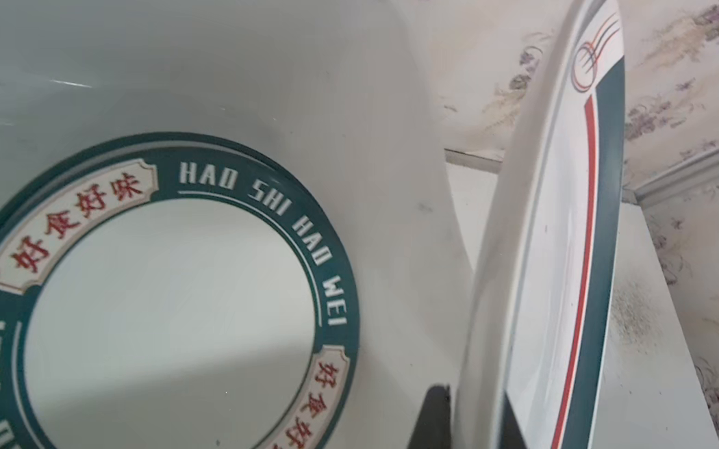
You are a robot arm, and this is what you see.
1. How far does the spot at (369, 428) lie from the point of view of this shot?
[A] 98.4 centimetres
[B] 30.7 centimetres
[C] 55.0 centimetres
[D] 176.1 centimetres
[B] 30.7 centimetres
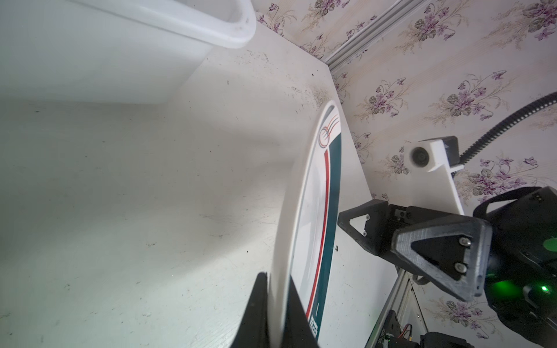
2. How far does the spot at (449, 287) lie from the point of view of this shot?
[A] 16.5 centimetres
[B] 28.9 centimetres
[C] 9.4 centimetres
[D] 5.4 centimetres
[A] 16.5 centimetres
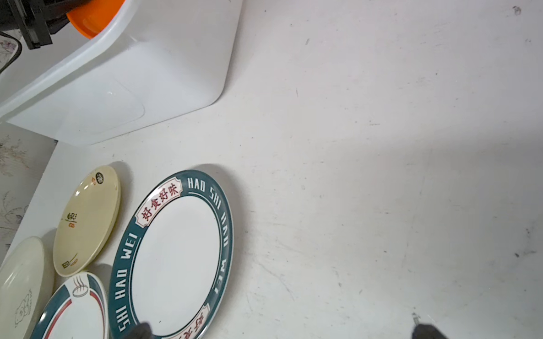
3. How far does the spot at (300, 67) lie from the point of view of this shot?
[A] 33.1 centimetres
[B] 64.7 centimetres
[A] 33.1 centimetres
